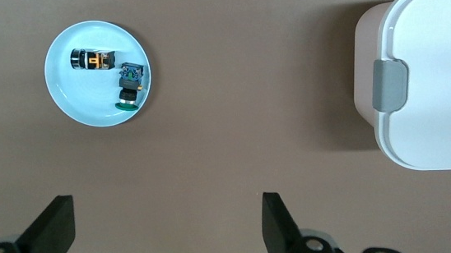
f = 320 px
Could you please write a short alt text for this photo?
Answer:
A robot gripper above a brown surface with a light blue plate holding two small objects and a white-lidded container.
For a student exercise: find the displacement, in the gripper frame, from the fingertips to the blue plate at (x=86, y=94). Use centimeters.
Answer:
17.5 left, then 0.0 up, then 40.5 forward
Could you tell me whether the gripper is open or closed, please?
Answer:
It is open.
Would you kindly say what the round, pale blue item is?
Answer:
A plate.
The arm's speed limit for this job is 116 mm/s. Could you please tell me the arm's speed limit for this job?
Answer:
116 mm/s.
